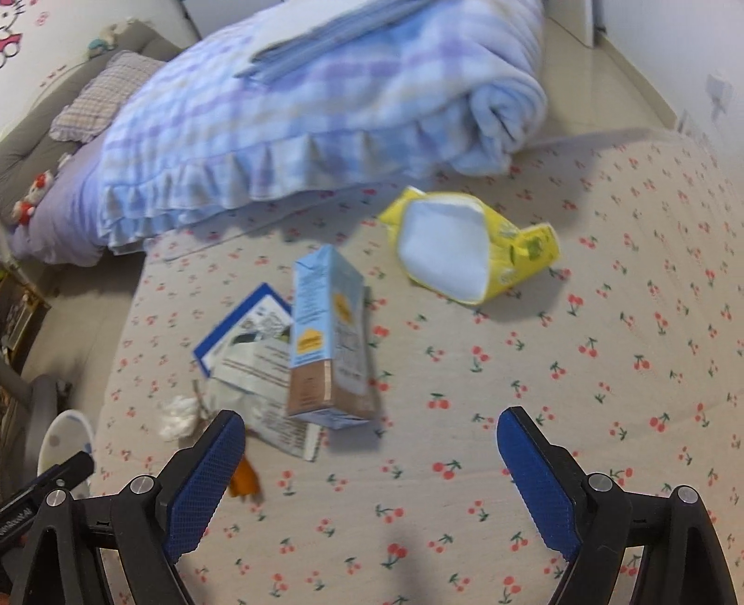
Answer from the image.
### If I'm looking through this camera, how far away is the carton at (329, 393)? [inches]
The depth of the carton at (329, 393) is 7.0 inches.

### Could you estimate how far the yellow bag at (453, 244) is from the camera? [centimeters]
The yellow bag at (453, 244) sits 20.8 centimeters from the camera.

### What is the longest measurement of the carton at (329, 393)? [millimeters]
The object referred to as the carton at (329, 393) is roughly 121 millimeters long.

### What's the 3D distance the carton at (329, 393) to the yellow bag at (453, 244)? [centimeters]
Measured in 3D, the distance from the carton at (329, 393) to the yellow bag at (453, 244) is 12.2 centimeters.

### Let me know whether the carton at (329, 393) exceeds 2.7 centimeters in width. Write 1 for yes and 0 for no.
1

